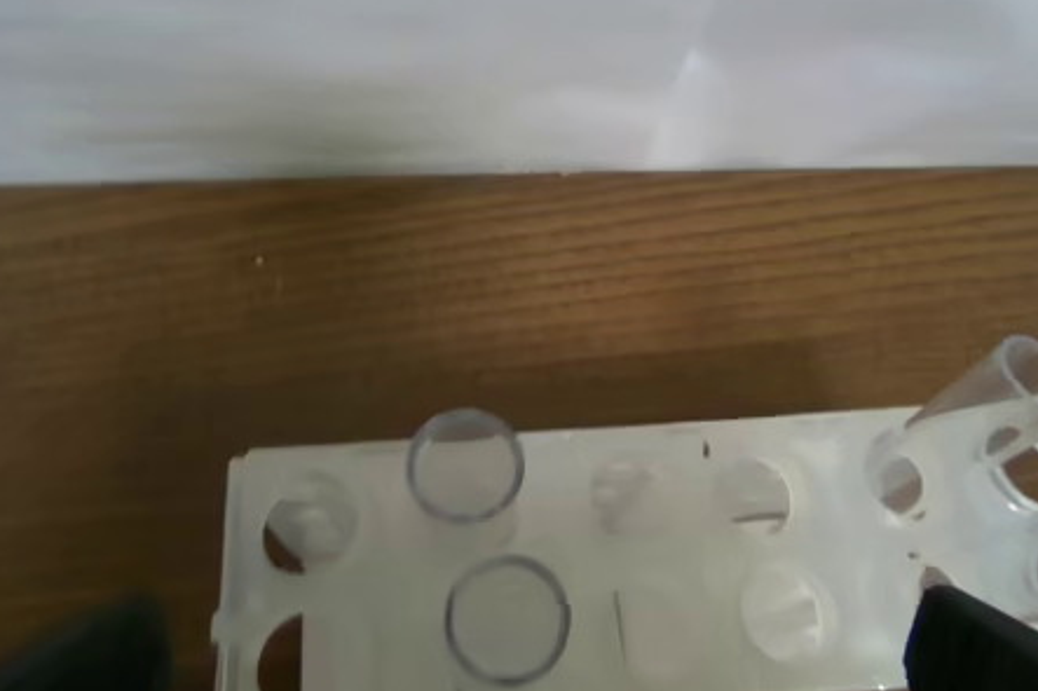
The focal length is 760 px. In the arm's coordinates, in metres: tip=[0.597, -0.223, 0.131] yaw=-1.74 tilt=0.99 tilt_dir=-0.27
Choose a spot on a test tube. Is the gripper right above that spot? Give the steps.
Test tube: at (1022, 397)
Where the gripper would land: (510, 675)
Error right in the image ≈ 0.085 m
Error up in the image ≈ 0.046 m
Image right, in the arm's axes = (cos(yaw), sin(yaw)) = (cos(-1.74), sin(-1.74)) = (-0.168, -0.986)
Image up, in the arm's axes = (-sin(yaw), cos(yaw)) = (0.986, -0.168)
Move = error right × image right + error up × image up = 0.085 × (-0.168, -0.986) + 0.046 × (0.986, -0.168) = (0.031, -0.092) m
Goal = tip + move = (0.597, -0.223) + (0.031, -0.092) = (0.628, -0.315) m
Distance to move = √(0.031² + (-0.092)²) = 0.097 m
Lined up (within 0.02 m)? 0.097 ≥ 0.02, so no
